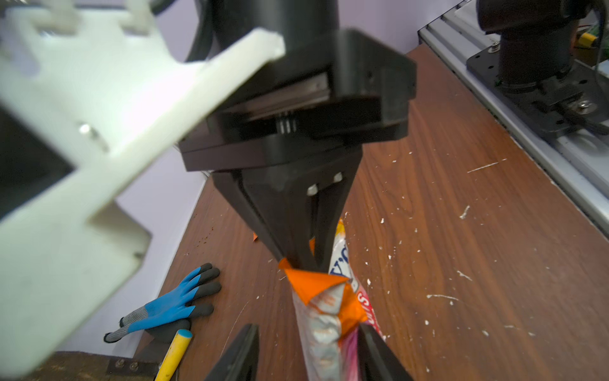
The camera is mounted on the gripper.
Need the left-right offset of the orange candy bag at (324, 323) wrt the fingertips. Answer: Around 0.4 inches to the right.
